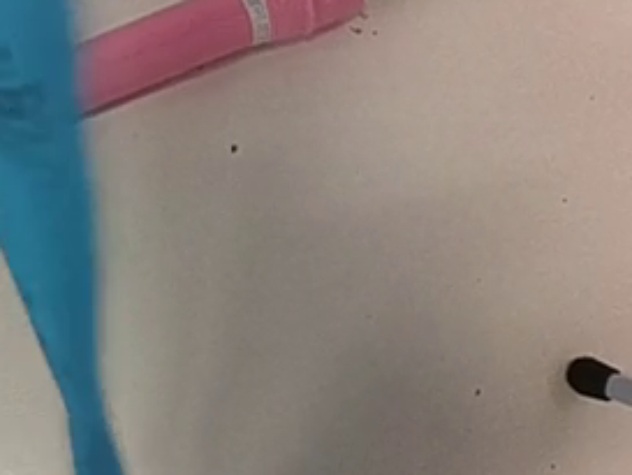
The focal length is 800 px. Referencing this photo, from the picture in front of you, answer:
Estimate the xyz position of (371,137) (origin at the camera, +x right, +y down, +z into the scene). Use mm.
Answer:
(30, -53, 421)

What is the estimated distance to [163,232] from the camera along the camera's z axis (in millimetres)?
381

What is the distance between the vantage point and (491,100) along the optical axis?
447 mm

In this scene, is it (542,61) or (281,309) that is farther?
(542,61)

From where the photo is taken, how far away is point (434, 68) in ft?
1.452

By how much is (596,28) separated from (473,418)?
0.852ft

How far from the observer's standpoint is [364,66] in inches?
16.99

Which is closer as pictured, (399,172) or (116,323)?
(116,323)

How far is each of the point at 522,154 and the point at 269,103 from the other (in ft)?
0.479

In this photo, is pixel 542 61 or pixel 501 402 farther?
pixel 542 61

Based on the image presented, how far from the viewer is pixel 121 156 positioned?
38.5cm

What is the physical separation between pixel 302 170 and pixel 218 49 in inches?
2.92

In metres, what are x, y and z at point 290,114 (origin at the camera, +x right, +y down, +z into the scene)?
(-0.013, -0.064, 0.413)

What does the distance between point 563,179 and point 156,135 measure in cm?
23.0

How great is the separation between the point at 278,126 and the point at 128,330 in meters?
0.130

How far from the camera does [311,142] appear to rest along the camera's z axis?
16.21 inches

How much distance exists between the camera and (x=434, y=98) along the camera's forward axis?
437 millimetres

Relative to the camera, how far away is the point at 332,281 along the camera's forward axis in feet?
1.296

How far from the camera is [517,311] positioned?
417 mm

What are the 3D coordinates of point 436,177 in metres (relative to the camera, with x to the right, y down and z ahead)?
(0.065, -0.032, 0.425)

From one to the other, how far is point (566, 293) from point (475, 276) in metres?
0.056
